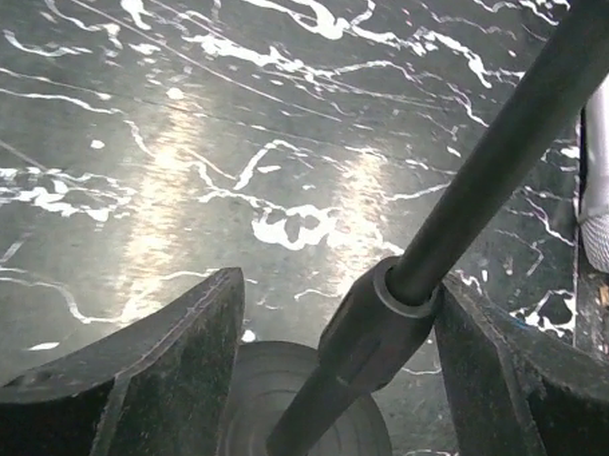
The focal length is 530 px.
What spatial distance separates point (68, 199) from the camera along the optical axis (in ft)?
0.889

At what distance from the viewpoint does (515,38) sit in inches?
13.47

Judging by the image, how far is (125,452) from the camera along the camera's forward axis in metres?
0.071

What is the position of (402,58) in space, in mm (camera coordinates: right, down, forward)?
(61, -106, 322)

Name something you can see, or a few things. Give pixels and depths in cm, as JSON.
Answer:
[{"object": "thin black stand pole", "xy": [528, 123], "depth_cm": 8.6}]

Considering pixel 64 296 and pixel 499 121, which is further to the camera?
pixel 64 296

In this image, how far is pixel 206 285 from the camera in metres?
0.132

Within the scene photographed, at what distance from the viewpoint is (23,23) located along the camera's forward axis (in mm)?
282

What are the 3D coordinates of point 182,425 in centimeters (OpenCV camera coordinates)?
(-2.2, 3.5, 9.5)

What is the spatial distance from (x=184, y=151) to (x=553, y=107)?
230 millimetres

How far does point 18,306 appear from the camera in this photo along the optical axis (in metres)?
0.258

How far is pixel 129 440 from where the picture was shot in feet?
0.237

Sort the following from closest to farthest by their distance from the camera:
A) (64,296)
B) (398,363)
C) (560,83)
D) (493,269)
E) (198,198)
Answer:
(560,83), (398,363), (64,296), (198,198), (493,269)

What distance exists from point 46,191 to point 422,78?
22.2 cm

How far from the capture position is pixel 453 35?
1.091 feet

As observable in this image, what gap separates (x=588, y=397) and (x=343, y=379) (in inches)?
3.69

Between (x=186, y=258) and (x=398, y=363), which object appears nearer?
(x=398, y=363)

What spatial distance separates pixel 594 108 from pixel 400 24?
14.1cm
